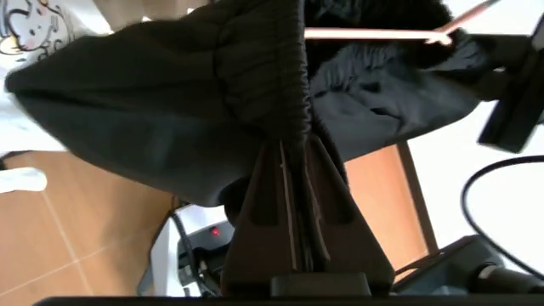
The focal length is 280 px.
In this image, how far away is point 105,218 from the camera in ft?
3.673

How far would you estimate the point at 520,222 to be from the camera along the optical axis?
1.049m

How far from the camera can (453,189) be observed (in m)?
1.275

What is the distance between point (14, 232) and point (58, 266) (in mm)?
200

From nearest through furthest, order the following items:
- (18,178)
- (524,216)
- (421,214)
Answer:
(18,178), (524,216), (421,214)

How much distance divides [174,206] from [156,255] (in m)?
0.203

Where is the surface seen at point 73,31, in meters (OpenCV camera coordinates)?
(-0.392, -0.247, 0.554)

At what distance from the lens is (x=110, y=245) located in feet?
3.667

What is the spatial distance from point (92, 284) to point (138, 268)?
0.567ft

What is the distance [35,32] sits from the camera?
1.449ft

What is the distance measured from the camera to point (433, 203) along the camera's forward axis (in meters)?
1.396

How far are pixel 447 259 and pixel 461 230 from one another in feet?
3.490

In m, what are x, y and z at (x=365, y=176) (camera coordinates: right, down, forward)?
(0.521, 0.123, 1.477)

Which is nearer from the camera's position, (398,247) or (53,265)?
(53,265)

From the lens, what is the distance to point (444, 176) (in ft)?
4.263

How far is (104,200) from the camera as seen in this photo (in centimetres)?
112.1

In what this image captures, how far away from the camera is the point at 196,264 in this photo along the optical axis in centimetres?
105.6

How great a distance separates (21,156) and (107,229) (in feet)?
1.348

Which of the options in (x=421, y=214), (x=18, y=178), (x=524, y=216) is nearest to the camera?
(x=18, y=178)

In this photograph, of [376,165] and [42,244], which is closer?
[42,244]

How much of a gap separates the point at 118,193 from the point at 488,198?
1535 millimetres

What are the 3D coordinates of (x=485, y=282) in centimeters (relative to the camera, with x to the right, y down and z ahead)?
(33.6, 19.9, 41.9)

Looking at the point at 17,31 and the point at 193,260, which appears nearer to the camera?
the point at 17,31
